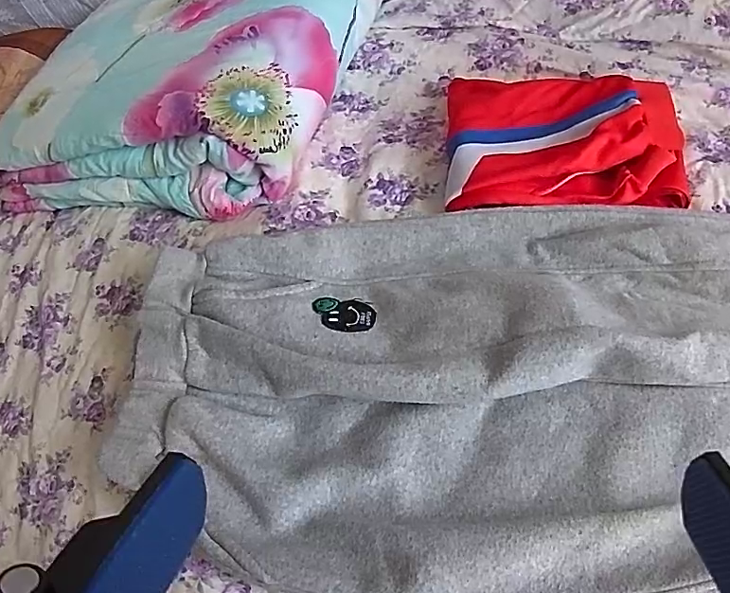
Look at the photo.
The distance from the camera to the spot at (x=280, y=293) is 43.2 centimeters.
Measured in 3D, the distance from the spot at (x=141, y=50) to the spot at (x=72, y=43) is 17.1 centimeters.
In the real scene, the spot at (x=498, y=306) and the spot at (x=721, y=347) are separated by 15.5 centimeters, point to point.
